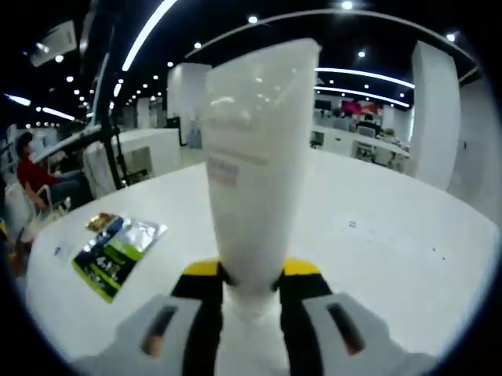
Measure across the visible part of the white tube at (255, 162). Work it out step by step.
True size ≈ 3.6 cm
Endpoints: (208, 157), (304, 168)
Size in the image = √((304 - 208)² + (168 - 157)²) = 97 px
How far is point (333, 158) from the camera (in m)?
0.665
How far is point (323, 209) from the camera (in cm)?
29.6
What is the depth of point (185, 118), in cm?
377.4
